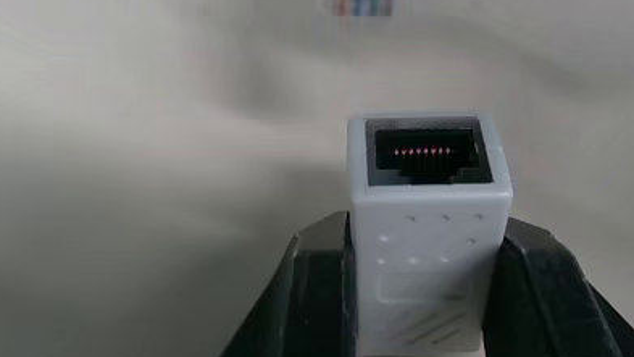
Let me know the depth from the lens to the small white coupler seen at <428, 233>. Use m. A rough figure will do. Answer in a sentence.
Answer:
The small white coupler seen at <428, 233> appears at a camera distance of 0.08 meters.
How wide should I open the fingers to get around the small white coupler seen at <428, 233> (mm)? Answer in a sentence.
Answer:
The real width of the small white coupler seen at <428, 233> is roughly 20 millimeters.
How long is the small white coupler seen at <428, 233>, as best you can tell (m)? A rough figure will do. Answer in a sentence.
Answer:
Along its longest axis, the small white coupler seen at <428, 233> measures 0.04 meters.
